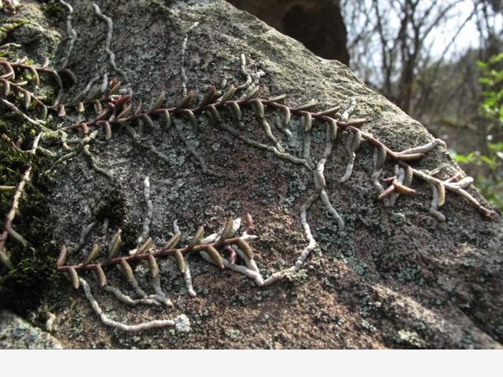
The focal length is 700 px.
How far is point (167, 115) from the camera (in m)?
0.34
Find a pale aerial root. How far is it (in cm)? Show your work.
Location: (106, 320)
Edge pixels: (86, 298), (188, 331)
Size in the image = sqrt((188 - 86)^2 + (331 - 298)^2) = 107 px
Real size: about 4.2 cm
Depth = focal length * real size / size in the image = 700 * 4.2 / 107 = 27.5 cm
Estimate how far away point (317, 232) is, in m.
0.30
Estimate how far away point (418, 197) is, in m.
0.31
